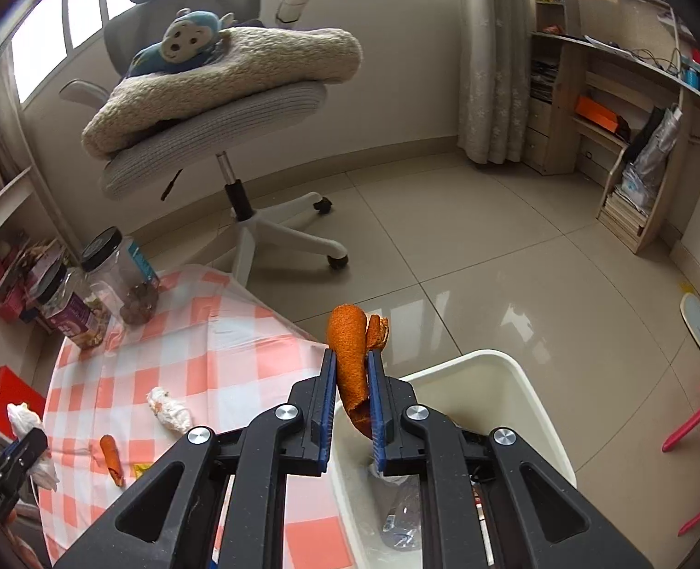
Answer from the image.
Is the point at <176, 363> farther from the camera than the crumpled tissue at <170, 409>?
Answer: yes
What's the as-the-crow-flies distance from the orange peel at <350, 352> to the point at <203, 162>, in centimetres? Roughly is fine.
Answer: 125
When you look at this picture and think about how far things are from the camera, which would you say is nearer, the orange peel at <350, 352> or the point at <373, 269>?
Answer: orange peel at <350, 352>
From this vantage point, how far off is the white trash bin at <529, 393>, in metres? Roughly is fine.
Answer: 0.24
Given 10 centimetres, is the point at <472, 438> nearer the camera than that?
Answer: yes
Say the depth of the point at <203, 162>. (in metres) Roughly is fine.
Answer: 1.03
